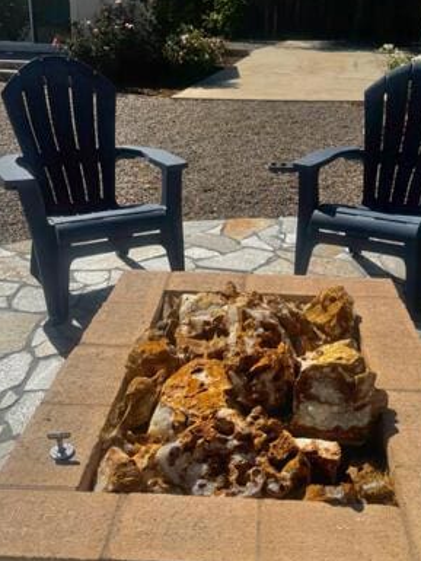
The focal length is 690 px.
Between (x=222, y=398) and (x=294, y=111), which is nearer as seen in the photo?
(x=222, y=398)

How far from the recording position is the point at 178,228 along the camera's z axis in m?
3.24

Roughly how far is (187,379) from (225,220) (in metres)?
2.52

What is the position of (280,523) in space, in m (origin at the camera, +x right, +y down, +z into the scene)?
(0.15, 0.51, 1.49)

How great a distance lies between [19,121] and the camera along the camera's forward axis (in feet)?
11.1

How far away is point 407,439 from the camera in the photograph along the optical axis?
173 centimetres

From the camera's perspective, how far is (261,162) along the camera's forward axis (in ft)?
19.6

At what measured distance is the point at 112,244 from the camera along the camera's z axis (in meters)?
3.07

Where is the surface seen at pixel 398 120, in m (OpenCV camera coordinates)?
(0.98, -0.84, 3.50)

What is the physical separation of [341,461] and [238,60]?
12.6m

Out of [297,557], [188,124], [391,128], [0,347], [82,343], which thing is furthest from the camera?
[188,124]

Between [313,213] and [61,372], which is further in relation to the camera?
[313,213]

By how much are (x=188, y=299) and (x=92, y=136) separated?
1.55 metres

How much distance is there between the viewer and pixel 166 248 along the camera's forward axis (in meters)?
3.25

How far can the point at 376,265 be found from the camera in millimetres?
3670

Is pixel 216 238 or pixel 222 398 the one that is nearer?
pixel 222 398

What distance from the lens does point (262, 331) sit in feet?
6.68

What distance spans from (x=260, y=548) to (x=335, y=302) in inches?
39.8

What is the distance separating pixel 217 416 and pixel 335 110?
7.09 m

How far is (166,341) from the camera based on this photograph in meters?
2.19

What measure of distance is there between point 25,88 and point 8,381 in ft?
5.03

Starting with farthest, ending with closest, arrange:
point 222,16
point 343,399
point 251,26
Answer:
1. point 251,26
2. point 222,16
3. point 343,399

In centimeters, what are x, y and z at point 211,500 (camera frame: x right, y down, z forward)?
(1, 49, 156)
